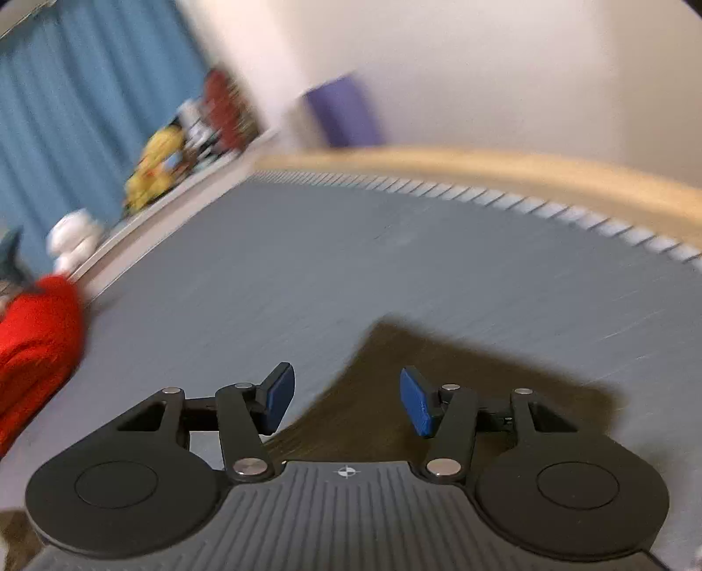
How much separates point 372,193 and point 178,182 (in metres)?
1.151

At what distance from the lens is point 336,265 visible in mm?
498

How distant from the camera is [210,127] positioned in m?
1.344

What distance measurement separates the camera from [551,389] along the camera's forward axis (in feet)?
0.708

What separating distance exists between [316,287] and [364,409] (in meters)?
0.232

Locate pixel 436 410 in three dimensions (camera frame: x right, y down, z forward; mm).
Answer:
(28, 36, 95)

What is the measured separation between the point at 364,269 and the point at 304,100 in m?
0.967

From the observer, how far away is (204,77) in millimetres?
1649

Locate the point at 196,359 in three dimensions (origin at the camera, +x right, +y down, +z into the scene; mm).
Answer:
(-235, 100, 462)

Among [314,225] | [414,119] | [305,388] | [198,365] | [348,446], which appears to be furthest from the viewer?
[414,119]

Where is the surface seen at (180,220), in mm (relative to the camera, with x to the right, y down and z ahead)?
(-733, -322, 1280)

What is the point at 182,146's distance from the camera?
1343mm

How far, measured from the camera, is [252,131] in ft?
4.263

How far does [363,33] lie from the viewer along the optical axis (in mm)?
901

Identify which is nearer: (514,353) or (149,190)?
(514,353)

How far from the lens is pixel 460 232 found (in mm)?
430

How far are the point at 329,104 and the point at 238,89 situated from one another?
1.595ft

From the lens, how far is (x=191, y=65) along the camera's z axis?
61.97 inches

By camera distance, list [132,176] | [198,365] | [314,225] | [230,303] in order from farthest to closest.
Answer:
1. [132,176]
2. [314,225]
3. [230,303]
4. [198,365]

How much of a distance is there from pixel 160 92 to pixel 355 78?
140.5cm

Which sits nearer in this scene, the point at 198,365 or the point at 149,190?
the point at 198,365

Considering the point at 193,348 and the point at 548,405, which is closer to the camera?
the point at 548,405

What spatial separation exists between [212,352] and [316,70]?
51.48 inches
